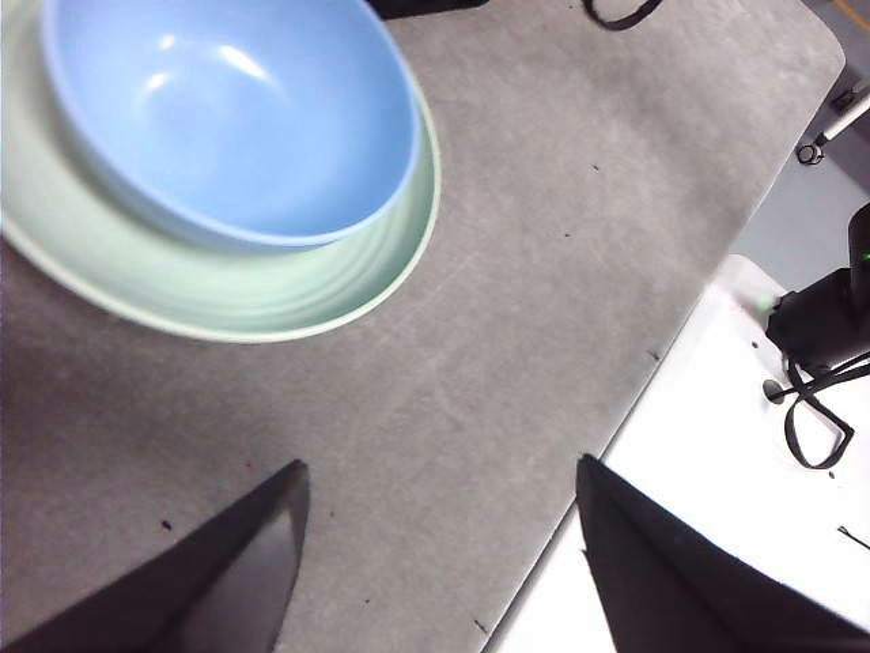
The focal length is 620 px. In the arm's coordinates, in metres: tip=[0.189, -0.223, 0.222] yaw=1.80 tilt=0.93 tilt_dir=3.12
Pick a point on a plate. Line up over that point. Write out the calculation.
Plate: at (246, 291)
Spot straight below the gripper: (309, 599)
Gap right in the image: about -0.052 m
Gap up in the image: about 0.131 m
Image right, in the arm's axes = (cos(yaw), sin(yaw)) = (cos(1.80), sin(1.80)) = (-0.227, 0.974)
Image up, in the arm's axes = (-sin(yaw), cos(yaw)) = (-0.974, -0.227)
Move = gap right * image right + gap up * image up = -0.052 * (-0.227, 0.974) + 0.131 * (-0.974, -0.227) = (-0.116, -0.080) m
Target = tip + move = (0.189, -0.223) + (-0.116, -0.080) = (0.073, -0.303) m
Length of the move = sqrt((-0.116)^2 + (-0.080)^2) = 0.141 m
Lined up to begin with (within 0.02 m)? 0.141 >= 0.02, so no
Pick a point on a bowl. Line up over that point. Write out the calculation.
Bowl: at (233, 114)
Spot straight below the gripper: (309, 599)
Gap right in the image: about -0.073 m
Gap up in the image: about 0.220 m
Image right, in the arm's axes = (cos(yaw), sin(yaw)) = (cos(1.80), sin(1.80)) = (-0.227, 0.974)
Image up, in the arm's axes = (-sin(yaw), cos(yaw)) = (-0.974, -0.227)
Move = gap right * image right + gap up * image up = -0.073 * (-0.227, 0.974) + 0.220 * (-0.974, -0.227) = (-0.198, -0.121) m
Target = tip + move = (0.189, -0.223) + (-0.198, -0.121) = (-0.009, -0.344) m
Length of the move = sqrt((-0.198)^2 + (-0.121)^2) = 0.232 m
Lined up to begin with (within 0.02 m)? 0.232 >= 0.02, so no
